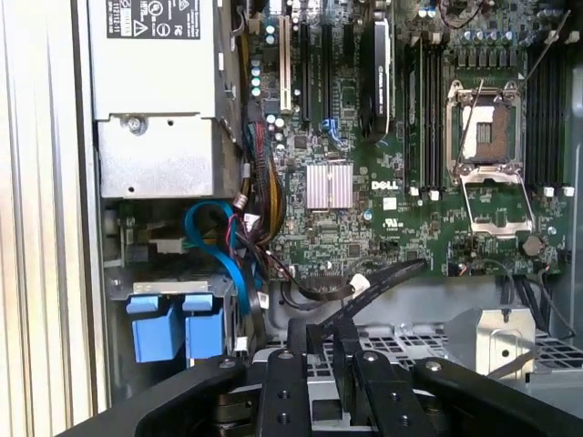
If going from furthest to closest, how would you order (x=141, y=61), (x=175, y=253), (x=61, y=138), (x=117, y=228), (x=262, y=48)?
(x=61, y=138) → (x=262, y=48) → (x=175, y=253) → (x=117, y=228) → (x=141, y=61)

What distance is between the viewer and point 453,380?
0.338ft

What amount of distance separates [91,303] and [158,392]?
129 mm

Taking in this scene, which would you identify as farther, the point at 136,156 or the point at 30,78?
the point at 30,78

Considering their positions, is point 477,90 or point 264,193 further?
point 477,90

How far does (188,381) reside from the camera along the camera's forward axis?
0.101 metres

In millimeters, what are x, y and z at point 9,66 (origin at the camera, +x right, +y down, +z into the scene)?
(-275, -152, 347)

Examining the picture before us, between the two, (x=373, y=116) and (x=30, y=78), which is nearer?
(x=373, y=116)

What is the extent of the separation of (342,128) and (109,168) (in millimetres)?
217

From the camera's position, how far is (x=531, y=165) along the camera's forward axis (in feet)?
1.160

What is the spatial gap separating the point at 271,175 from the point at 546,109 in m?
0.288

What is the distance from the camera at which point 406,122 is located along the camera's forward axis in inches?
13.43

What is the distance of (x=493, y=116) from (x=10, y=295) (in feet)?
1.682

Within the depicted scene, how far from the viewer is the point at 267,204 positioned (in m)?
0.275

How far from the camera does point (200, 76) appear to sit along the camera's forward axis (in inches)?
7.71

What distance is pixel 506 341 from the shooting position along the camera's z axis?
28.2cm

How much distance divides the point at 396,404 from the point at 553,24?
0.415 meters

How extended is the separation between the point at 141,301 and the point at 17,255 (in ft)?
0.792

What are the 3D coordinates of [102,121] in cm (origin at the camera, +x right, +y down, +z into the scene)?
(-10.4, -5.5, 19.6)

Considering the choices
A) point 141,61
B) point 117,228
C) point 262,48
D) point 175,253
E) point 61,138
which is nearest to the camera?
point 141,61

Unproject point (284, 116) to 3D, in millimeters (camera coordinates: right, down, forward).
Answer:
(-7, -100, 340)

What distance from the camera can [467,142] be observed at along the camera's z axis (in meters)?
0.348

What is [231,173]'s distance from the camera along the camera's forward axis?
0.281 meters
